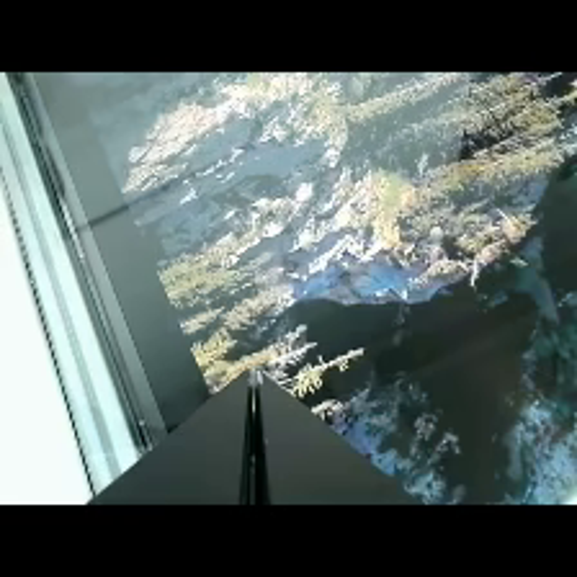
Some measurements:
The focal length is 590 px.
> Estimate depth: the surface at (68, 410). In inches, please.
18.5 in from the camera.
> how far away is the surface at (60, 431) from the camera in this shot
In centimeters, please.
46.0 cm.
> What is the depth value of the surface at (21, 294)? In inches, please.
Close to 21.0 in.
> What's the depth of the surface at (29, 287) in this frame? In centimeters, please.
I'd say 53.4 cm.
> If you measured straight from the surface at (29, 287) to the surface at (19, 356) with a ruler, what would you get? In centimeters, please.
roughly 6.8 cm
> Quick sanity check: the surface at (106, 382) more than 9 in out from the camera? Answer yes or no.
yes
